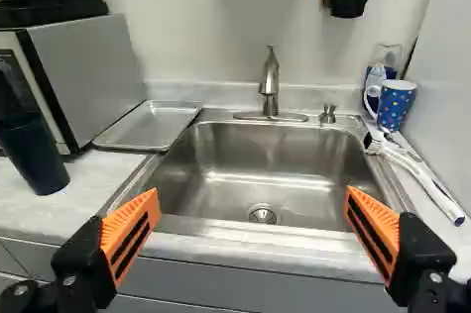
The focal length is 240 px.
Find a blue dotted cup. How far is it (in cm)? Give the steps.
Location: (396, 93)
Endpoints: (377, 124), (395, 79)
Apparent size = sqrt((395 - 377)^2 + (124 - 79)^2) = 48 px
Actual size: about 13.7 cm
Distance = focal length * actual size / apparent size = 240 * 13.7 / 48 = 68.5 cm
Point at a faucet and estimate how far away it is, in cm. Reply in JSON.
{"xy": [268, 86], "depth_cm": 56.0}
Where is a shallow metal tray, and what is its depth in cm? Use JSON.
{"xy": [156, 123], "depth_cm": 79.1}
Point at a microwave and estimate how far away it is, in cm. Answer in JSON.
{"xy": [72, 71], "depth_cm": 57.2}
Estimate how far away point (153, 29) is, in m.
0.821
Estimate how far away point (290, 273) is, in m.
0.401
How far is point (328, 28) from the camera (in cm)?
75.8
